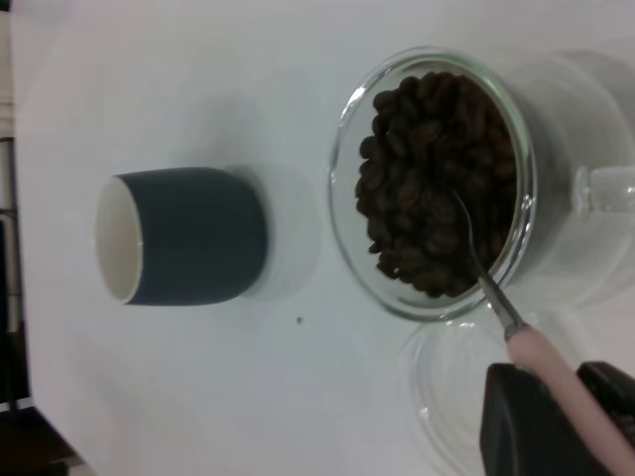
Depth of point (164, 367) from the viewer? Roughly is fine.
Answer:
55 centimetres
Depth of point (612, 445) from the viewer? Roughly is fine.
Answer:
11 centimetres
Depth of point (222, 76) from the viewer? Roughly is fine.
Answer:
43 centimetres
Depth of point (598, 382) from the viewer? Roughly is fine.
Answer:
12 centimetres
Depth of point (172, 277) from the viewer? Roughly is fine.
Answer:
36 centimetres
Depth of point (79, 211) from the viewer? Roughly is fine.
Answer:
69 centimetres
